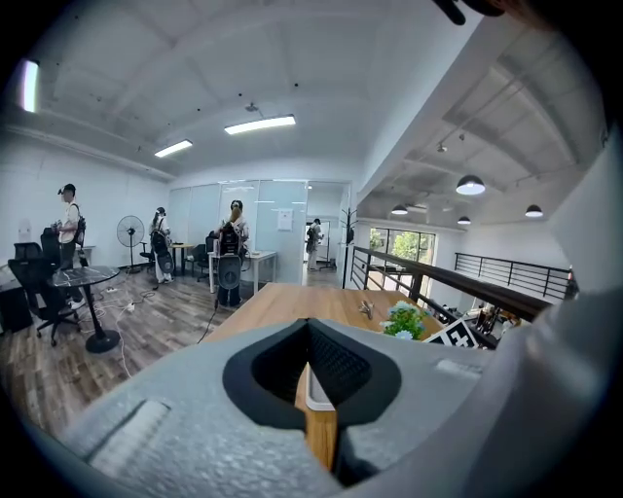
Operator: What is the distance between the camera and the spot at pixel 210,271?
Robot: 2.37m
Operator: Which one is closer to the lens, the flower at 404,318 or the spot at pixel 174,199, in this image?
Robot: the flower at 404,318
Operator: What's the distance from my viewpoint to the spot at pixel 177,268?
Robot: 3.41m
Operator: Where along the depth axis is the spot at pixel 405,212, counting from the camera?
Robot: 4.37m
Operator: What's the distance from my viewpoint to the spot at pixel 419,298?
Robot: 0.94m
